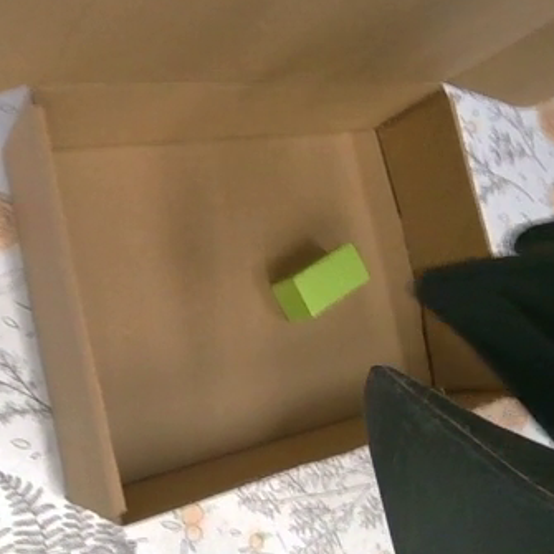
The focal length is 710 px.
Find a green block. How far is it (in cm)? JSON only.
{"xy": [315, 290], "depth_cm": 40.3}
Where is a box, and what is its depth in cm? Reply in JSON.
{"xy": [232, 27], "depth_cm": 29.1}
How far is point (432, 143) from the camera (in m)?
0.439
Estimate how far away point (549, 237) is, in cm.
30.3
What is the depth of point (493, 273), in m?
0.238
